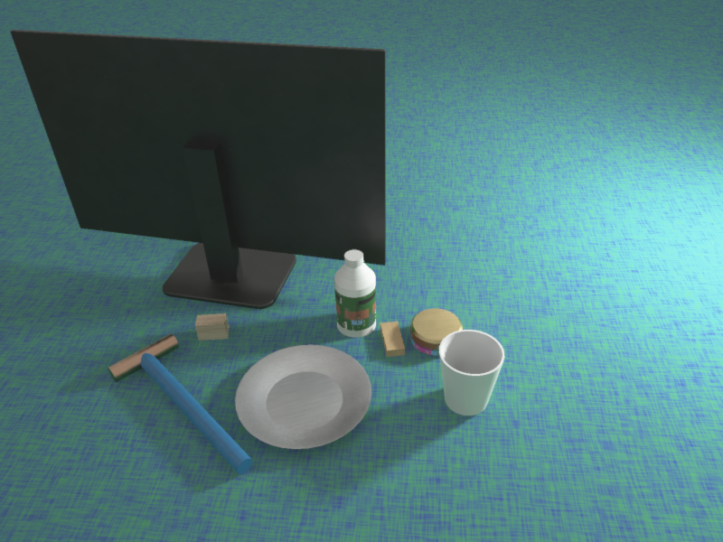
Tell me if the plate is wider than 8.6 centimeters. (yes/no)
yes

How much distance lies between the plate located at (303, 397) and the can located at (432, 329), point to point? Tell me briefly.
Looks like 23.5 centimeters.

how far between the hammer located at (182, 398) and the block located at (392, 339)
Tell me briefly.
Straight line: 34.1 centimeters.

